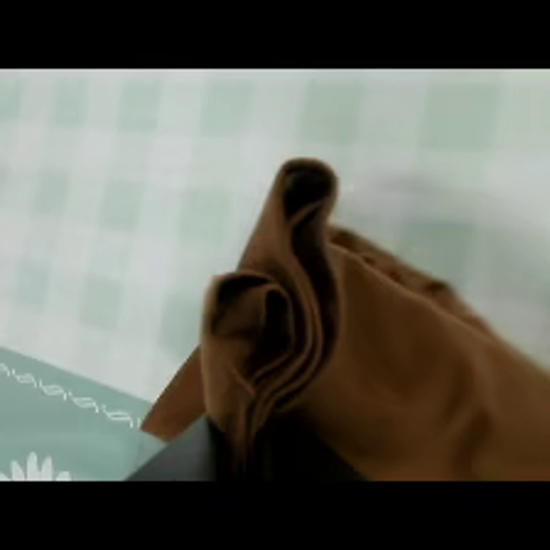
Prompt: The point at 516,411 and the point at 94,398: which one is nearer to the camera?
Response: The point at 516,411 is in front.

Prompt: How far apart are the point at 67,408 and the point at 516,411 in real space, point to point?
Response: Straight line: 12.5 in.

Prompt: For my depth test, please say which of the point at 394,440 and the point at 25,308 is the farther object.
Response: The point at 25,308 lies farther out.

Prompt: Depth estimate for the point at 281,104, please.
Response: Somewhere near 14.5 in.

Prompt: The point at 60,453 is how far from the camera?
Response: That's 17.4 in.

Prompt: What is the distance between the camera and the point at 67,408?
Response: That's 17.3 in.

